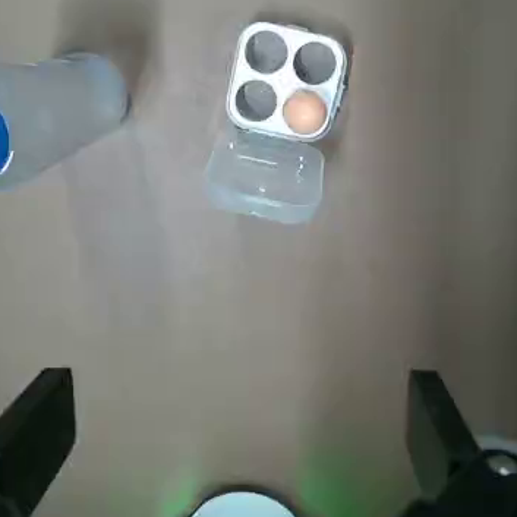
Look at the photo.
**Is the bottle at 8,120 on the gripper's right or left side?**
left

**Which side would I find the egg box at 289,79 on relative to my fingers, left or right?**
right

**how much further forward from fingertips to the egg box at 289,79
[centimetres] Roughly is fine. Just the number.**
41

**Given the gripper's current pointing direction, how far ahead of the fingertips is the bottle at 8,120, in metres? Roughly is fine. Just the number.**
0.22

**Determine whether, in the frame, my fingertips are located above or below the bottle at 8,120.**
below

